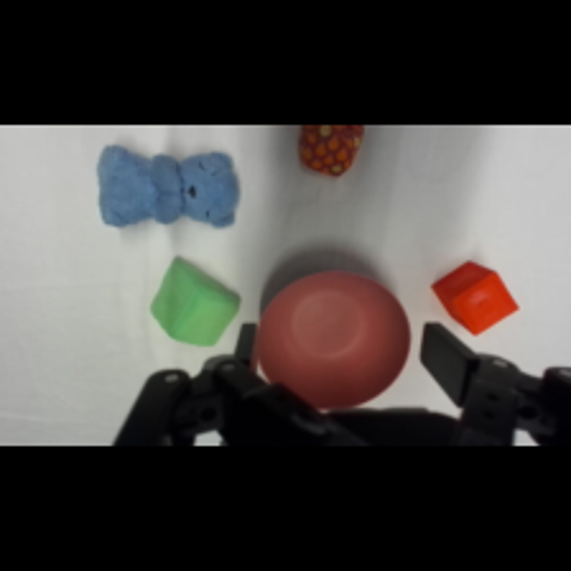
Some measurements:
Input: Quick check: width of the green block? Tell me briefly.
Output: 3.7in, roughly.
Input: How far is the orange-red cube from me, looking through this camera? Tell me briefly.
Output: About 13.6in.
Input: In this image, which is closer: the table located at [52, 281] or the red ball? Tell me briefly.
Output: The red ball, it seems.
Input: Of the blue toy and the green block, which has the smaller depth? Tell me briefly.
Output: The blue toy.
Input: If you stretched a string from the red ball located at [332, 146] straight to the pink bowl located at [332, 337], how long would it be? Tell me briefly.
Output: 9.1in
